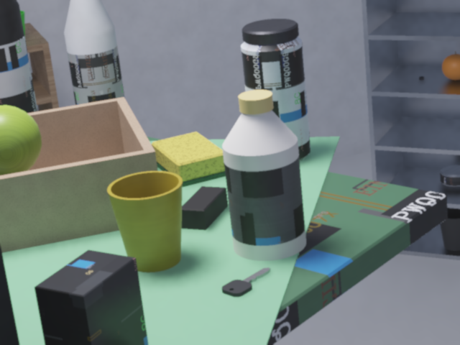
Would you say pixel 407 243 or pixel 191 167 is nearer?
pixel 407 243

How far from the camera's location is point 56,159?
1.25 meters

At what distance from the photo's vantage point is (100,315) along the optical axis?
806 mm

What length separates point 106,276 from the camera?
2.661 feet

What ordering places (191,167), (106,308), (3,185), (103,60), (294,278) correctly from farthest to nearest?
1. (103,60)
2. (191,167)
3. (3,185)
4. (294,278)
5. (106,308)

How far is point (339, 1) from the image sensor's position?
3691 millimetres

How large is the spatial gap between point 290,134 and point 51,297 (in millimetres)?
285

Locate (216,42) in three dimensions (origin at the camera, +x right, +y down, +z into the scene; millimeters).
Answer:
(-43, -420, 3587)

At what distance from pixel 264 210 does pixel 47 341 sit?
246 mm

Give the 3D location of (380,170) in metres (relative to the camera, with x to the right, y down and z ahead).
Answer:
(0.420, -0.005, 3.094)

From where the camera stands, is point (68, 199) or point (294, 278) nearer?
point (294, 278)

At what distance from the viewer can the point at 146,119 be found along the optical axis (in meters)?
3.59

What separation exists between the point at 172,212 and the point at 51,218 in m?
0.15

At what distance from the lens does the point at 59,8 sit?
337.9 cm

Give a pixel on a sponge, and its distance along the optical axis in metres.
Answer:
(190, 158), 1.188 metres

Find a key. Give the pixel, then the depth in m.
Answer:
(244, 284), 0.949 m

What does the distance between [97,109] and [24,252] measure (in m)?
0.24

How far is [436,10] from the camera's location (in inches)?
120.87

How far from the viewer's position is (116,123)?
4.129 ft
